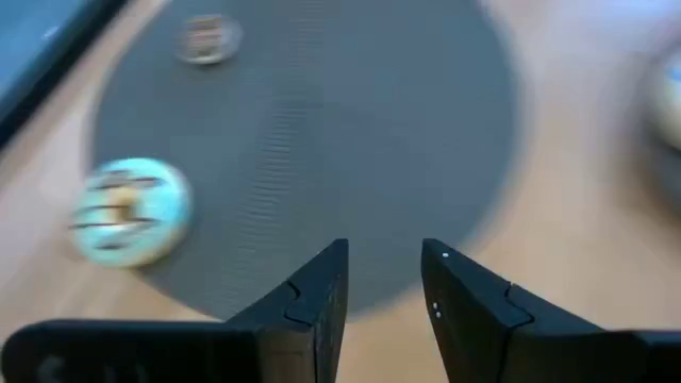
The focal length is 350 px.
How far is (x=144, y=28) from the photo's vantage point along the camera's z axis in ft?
1.111

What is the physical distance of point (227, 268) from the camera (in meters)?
0.248

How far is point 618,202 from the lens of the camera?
237mm

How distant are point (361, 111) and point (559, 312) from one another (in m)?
0.238

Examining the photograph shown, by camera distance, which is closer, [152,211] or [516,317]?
[516,317]

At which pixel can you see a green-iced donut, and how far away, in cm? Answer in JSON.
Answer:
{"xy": [130, 209], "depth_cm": 23.7}

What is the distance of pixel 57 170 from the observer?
0.292 m

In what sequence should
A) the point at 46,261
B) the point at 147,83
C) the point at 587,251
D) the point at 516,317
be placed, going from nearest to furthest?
the point at 516,317 → the point at 587,251 → the point at 46,261 → the point at 147,83

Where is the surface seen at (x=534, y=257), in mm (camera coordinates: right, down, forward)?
(129, 42, 231)

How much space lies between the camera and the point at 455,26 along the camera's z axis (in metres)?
0.301

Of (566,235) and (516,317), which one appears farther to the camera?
(566,235)

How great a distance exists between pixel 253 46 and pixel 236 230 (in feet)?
0.569

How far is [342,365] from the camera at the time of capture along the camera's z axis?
0.723ft

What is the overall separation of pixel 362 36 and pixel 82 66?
0.890 feet

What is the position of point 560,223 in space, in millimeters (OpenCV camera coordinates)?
(150, 19, 237)

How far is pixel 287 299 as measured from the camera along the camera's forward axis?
0.067 meters

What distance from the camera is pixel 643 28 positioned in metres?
0.285

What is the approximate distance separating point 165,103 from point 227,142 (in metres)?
0.075
